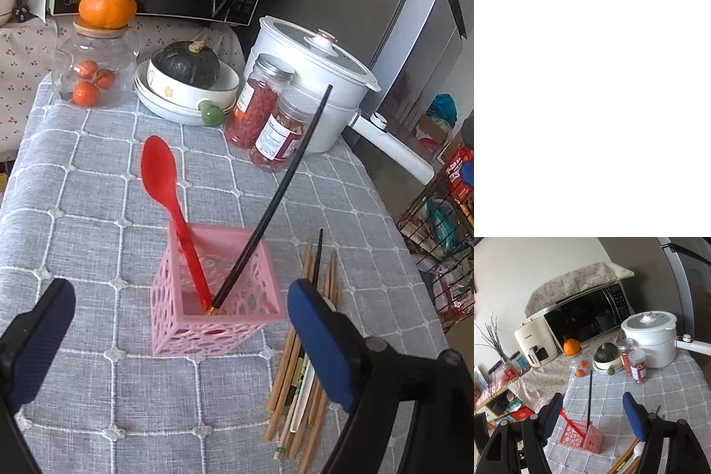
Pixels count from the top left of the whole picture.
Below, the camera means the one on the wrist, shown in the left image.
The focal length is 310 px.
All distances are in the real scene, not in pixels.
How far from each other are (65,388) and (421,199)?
0.741 m

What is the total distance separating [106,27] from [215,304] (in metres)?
0.369

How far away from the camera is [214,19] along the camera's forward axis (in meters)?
0.520

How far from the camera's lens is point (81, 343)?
219 mm

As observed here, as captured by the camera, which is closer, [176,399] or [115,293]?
[176,399]

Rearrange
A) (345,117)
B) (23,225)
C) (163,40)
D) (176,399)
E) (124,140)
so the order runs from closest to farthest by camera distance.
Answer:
1. (176,399)
2. (23,225)
3. (124,140)
4. (345,117)
5. (163,40)

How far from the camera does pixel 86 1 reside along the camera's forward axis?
26.9 cm

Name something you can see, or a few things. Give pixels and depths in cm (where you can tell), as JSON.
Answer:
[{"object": "black chopstick", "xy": [271, 208]}, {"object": "pink holder", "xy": [217, 292]}, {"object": "red spoon", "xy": [169, 207], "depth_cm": 19.5}, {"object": "table", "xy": [75, 390], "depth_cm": 19.5}]

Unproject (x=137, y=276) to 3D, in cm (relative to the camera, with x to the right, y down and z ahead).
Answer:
(-9.4, 4.0, 27.9)

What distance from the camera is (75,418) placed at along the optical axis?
0.181m

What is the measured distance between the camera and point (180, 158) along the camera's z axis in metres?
0.397

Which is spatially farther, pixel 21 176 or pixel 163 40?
pixel 163 40

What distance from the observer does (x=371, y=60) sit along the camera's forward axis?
586mm

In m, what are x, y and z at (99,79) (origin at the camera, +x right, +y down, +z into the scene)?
(-0.212, -0.250, 0.402)

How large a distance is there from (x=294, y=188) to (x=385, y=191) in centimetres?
104.2

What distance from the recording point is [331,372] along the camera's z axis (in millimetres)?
83

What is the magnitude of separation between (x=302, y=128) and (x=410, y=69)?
47.5 cm

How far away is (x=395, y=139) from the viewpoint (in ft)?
1.652
